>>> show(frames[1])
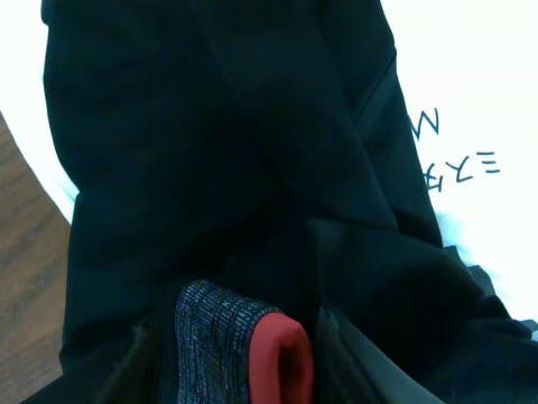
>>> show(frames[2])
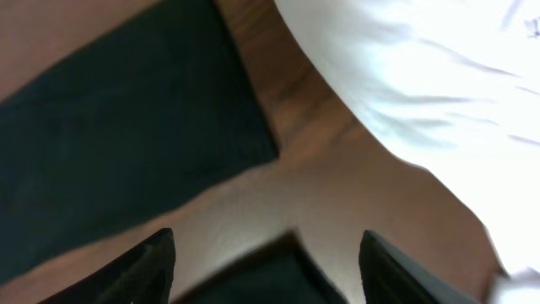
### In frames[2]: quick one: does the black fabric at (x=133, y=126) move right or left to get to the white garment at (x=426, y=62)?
right

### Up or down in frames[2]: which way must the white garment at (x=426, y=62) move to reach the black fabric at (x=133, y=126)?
down

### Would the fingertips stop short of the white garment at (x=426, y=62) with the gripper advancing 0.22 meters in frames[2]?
no

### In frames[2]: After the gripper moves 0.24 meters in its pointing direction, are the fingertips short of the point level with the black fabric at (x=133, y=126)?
no

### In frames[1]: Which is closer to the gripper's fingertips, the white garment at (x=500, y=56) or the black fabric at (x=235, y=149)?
the black fabric

